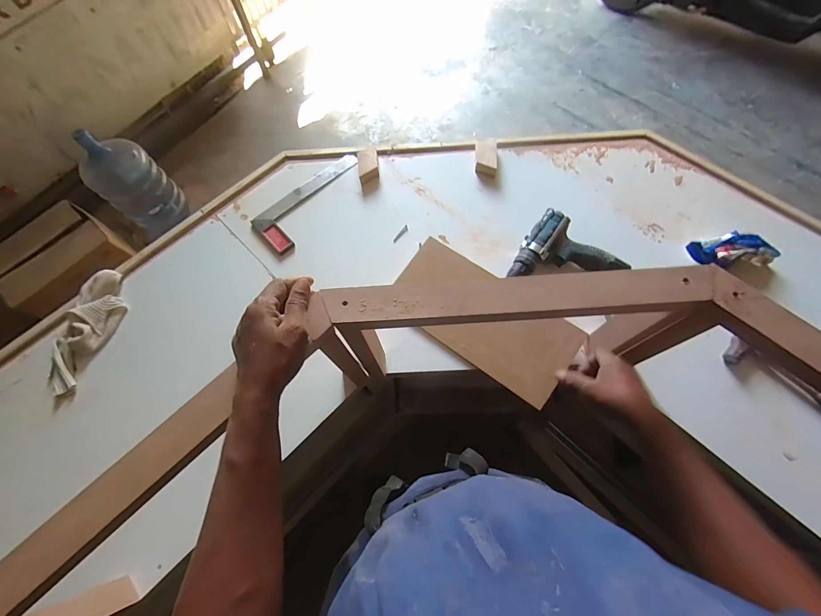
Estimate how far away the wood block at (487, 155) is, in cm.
84.6
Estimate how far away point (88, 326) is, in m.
0.709
